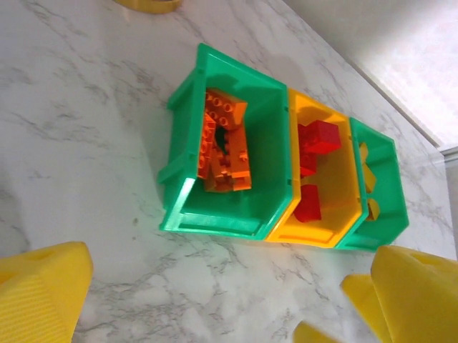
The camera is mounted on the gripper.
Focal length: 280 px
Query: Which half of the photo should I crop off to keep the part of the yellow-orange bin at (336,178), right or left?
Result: left
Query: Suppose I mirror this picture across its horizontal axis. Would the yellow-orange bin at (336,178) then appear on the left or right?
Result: right
